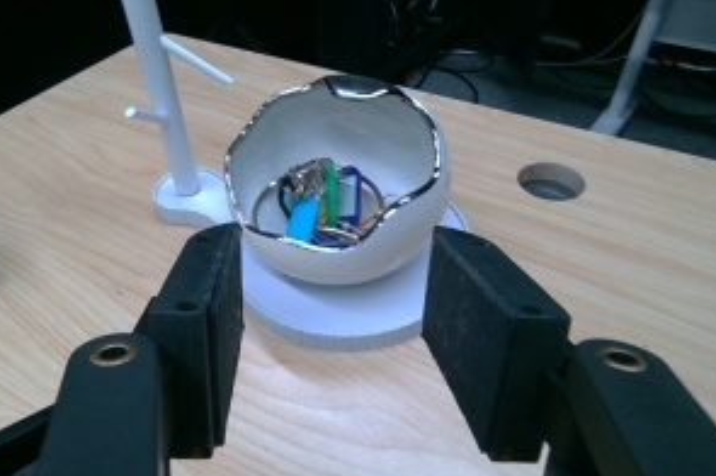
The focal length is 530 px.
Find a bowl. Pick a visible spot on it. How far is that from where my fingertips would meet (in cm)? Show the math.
Where the fingertips would meet: at (334, 280), depth ≈ 11.2 cm
Bowl: at (338, 166), depth ≈ 37.8 cm
Forward = object depth - fingertip depth = 37.8 - 11.2 = 26.6 cm
Right of the fingertips ≈ 2.4 cm
Down from the fingertips ≈ -6.6 cm
Straight-line distance = sqrt(forward^2 + right^2 + down^2) = sqrt(26.6^2 + 2.4^2 + (-6.6)^2) = 27.5 cm
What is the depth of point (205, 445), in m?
0.080
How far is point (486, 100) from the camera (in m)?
1.681
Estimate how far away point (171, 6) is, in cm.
145.1
